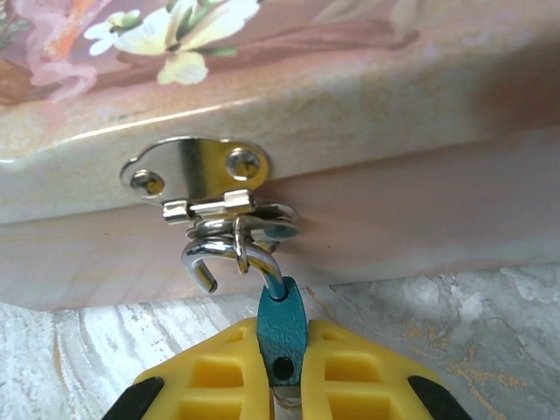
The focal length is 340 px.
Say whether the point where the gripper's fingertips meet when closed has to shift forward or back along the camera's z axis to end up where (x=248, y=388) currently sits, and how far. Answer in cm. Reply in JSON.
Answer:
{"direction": "back", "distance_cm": 3.3}

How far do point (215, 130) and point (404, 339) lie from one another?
8.9 cm

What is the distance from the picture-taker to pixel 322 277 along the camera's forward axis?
0.362 feet

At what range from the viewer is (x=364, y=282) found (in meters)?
0.12

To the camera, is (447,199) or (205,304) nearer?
(447,199)

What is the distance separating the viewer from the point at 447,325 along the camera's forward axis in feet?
0.34

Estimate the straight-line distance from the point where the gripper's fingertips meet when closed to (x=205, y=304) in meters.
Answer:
0.04

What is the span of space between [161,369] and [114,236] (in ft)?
0.12

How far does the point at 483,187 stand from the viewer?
6.9 cm

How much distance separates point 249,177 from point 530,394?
0.10 metres

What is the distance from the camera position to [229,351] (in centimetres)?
7.4

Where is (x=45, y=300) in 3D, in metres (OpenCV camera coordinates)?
(-0.089, 0.034, 0.128)

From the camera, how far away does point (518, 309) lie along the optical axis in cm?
10.2

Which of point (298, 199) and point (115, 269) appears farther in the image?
point (115, 269)

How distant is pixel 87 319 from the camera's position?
0.14m

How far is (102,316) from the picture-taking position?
0.447ft

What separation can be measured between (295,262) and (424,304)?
0.05 m

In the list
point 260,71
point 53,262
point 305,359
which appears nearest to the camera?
point 260,71

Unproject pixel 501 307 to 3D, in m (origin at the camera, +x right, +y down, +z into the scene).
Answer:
(0.067, 0.030, 0.103)

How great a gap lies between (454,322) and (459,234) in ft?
0.11

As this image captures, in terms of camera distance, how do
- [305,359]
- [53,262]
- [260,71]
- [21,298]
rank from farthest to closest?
[21,298]
[53,262]
[305,359]
[260,71]

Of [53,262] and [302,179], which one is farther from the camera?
[53,262]

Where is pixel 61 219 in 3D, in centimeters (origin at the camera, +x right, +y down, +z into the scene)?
(-5.1, 0.2, 7.8)

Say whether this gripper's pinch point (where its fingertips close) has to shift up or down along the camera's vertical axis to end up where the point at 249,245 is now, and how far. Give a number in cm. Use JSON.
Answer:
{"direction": "up", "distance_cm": 2.8}

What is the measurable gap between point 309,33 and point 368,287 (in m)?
0.09

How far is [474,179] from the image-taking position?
6.7 cm

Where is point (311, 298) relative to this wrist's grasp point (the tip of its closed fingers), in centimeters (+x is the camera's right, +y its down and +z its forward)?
(1.0, -0.5, 2.5)
